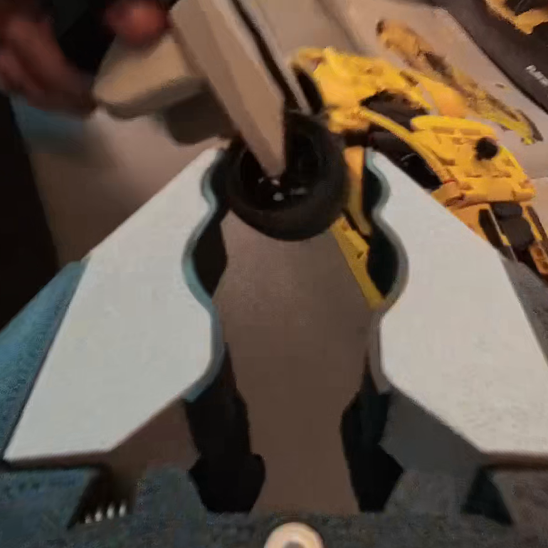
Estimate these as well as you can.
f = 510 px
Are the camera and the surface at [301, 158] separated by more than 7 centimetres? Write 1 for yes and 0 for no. 1
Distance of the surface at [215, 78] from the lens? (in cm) 15.5 centimetres.
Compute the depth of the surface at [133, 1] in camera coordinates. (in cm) 16.1 centimetres.
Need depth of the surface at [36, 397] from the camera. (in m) 0.074 metres.
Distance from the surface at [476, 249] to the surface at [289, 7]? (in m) 0.405 metres.
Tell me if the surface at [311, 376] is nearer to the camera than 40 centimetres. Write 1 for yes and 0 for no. 1
